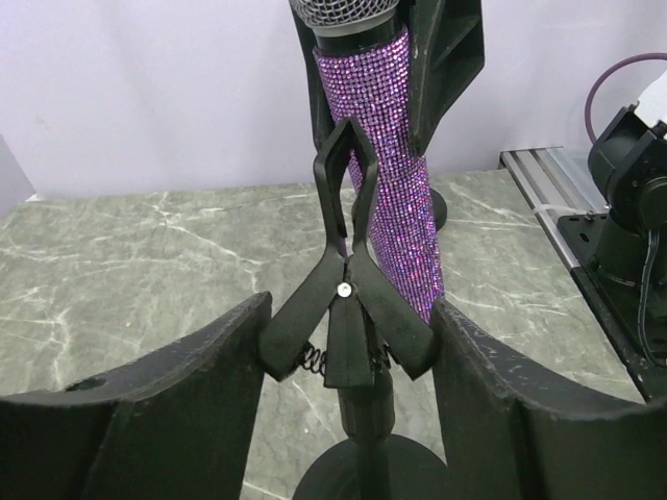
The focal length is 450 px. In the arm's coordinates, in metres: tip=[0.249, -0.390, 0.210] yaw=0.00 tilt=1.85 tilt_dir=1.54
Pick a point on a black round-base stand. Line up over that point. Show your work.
Black round-base stand: at (419, 474)
Spot straight below the gripper: (363, 396)
Gap right in the image ≈ 0.022 m
Gap up in the image ≈ 0.041 m (measured in the arm's xy plane; from this camera angle, the point appears below the landing spot)
Image right, in the arm's axes = (cos(yaw), sin(yaw)) = (cos(0.00), sin(0.00)) = (1.000, 0.000)
Image up, in the arm's axes = (-sin(yaw), cos(yaw)) = (0.000, 1.000)
Move = gap right × image right + gap up × image up = 0.022 × (1.000, 0.000) + 0.041 × (0.000, 1.000) = (0.022, 0.041) m
New position = tip + move = (0.249, -0.390) + (0.022, 0.041) = (0.271, -0.349) m
Distance to move = √(0.022² + 0.041²) = 0.047 m
Already lined up (within 0.02 m)? 0.047 ≥ 0.02, so no
